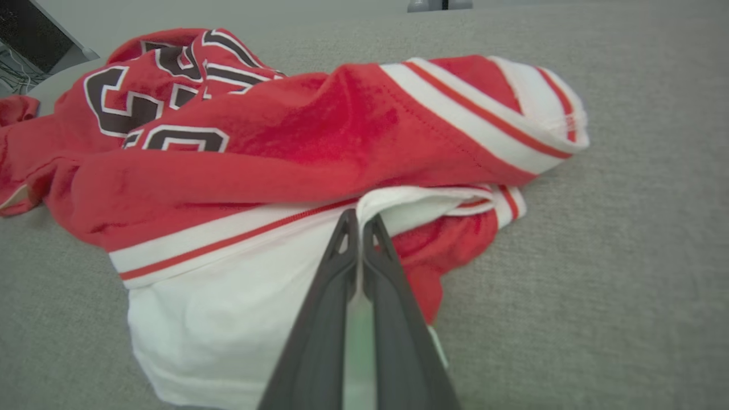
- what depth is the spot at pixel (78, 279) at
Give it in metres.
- About 0.157 m.
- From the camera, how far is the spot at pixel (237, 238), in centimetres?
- About 11.4 cm.
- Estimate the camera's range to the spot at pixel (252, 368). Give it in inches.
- About 3.9 in.
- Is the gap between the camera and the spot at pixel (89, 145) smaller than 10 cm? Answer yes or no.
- No.
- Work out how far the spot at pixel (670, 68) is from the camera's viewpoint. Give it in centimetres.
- About 14.9 cm.
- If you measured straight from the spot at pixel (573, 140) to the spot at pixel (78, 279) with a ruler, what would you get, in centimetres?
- About 26.5 cm.
